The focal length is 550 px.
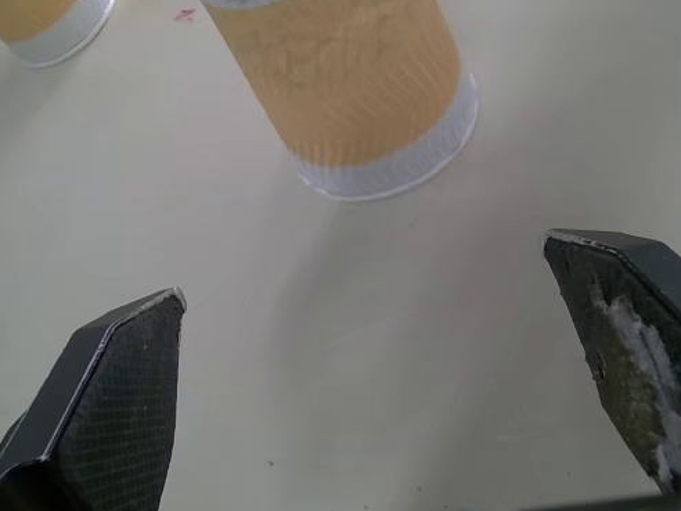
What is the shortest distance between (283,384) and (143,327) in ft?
0.291

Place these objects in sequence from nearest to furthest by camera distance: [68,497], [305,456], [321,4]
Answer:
[68,497] < [321,4] < [305,456]

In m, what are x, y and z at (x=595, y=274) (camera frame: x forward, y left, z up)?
(0.083, -0.038, -0.003)

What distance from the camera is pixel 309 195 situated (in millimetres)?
195

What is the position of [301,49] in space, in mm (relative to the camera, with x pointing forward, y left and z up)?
(136, 10, 52)

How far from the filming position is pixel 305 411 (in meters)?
0.160

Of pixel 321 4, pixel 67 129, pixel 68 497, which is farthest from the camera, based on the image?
pixel 67 129

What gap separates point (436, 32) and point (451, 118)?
26 millimetres

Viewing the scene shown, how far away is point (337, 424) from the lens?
6.14 inches

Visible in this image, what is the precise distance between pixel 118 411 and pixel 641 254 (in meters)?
0.074

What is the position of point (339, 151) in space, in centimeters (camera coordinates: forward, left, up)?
(16.5, 0.0, 3.1)

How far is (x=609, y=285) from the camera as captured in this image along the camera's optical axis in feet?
0.260

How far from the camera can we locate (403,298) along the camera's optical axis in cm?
16.8

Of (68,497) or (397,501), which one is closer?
(68,497)

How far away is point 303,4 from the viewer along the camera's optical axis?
0.411 ft

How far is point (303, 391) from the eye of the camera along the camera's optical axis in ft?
0.536

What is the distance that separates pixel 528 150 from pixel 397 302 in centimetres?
6.6

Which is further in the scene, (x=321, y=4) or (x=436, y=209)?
(x=436, y=209)

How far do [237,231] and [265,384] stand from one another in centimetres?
5.8

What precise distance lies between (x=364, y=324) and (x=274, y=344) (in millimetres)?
30

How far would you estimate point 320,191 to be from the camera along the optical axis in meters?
0.193

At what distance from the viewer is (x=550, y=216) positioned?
0.546 feet

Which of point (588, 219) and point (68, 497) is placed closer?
point (68, 497)
